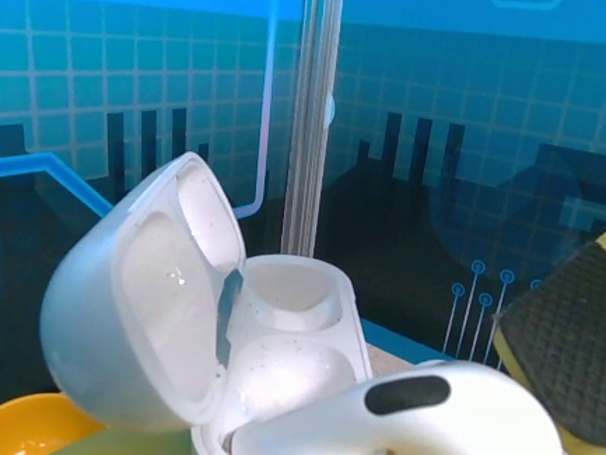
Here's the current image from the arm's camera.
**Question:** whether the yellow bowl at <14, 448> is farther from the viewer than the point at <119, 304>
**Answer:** yes

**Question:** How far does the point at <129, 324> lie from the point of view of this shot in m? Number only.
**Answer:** 0.062

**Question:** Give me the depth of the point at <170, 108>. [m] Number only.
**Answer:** 0.606

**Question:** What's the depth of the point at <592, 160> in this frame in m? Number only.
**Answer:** 0.600

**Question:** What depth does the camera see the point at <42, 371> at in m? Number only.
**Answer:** 0.564

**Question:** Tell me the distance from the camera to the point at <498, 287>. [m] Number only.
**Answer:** 0.690

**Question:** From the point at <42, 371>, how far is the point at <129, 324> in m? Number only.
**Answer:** 0.582

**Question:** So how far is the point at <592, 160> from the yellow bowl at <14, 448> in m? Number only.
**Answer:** 0.625

